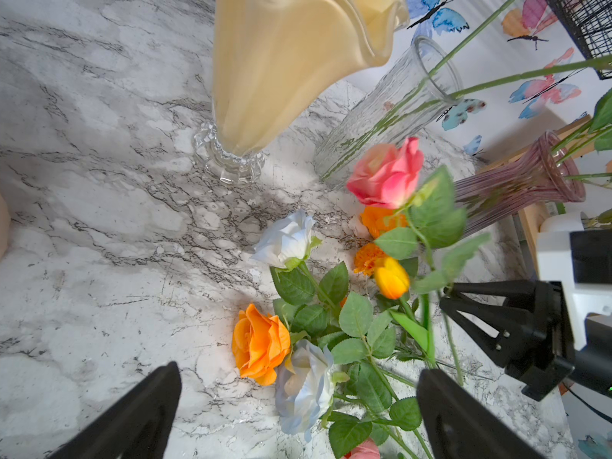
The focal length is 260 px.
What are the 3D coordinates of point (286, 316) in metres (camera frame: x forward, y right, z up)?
(0.287, -0.022, -0.092)

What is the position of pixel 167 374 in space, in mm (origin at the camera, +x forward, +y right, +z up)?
(88, -49, -48)

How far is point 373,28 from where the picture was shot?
170mm

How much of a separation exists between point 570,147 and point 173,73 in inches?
20.25

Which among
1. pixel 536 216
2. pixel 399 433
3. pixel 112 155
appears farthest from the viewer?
pixel 536 216

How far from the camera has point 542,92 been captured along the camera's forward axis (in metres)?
0.583

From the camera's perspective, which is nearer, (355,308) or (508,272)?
(355,308)

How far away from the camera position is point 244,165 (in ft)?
1.010

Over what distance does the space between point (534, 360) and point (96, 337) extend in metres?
0.376

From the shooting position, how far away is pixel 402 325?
33.3 centimetres

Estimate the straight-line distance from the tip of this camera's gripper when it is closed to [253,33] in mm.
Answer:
176

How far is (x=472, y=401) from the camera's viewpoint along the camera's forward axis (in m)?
0.074

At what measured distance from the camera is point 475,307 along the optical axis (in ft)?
0.846

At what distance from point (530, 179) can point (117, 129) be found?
49.9cm

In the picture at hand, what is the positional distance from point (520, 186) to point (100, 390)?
51.5cm

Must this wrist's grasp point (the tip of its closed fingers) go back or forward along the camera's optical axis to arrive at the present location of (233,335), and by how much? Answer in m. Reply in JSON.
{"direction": "forward", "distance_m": 0.162}

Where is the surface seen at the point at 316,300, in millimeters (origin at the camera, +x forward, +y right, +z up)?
(308, 12, -80)

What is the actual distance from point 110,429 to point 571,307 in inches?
11.44

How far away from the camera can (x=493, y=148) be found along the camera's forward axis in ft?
2.356

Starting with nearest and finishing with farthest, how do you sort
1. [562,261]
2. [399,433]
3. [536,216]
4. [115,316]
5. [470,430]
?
[470,430] < [562,261] < [115,316] < [399,433] < [536,216]

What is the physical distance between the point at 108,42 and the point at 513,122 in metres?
0.817

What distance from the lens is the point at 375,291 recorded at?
0.385m

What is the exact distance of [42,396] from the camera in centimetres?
19.1

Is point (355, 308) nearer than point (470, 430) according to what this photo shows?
No

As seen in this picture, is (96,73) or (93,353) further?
(96,73)

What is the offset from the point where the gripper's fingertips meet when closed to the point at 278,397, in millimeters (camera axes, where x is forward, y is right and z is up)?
(168, -26, -110)

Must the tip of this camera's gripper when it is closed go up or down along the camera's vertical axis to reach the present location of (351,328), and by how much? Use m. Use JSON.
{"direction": "down", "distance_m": 0.049}
